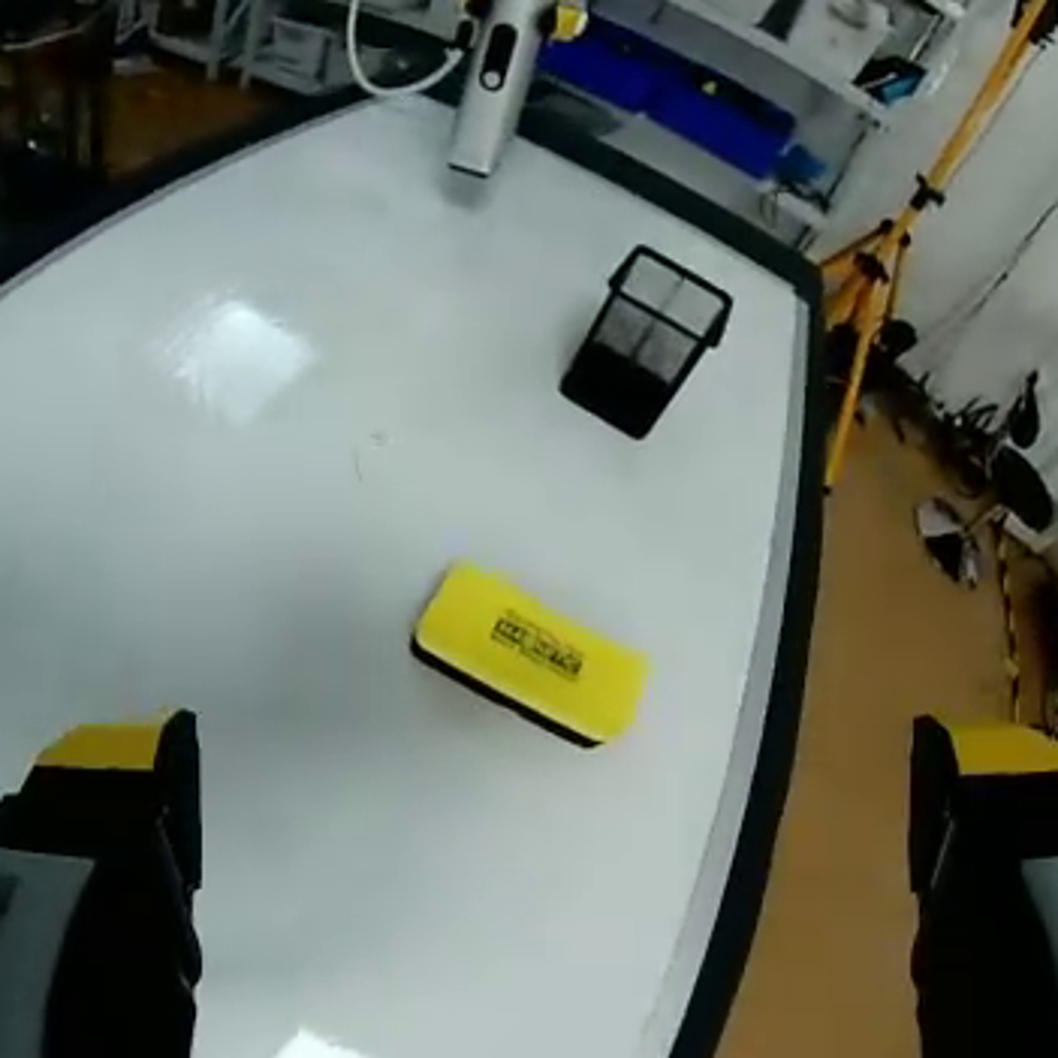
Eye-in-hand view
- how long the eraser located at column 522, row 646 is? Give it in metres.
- 0.115 m
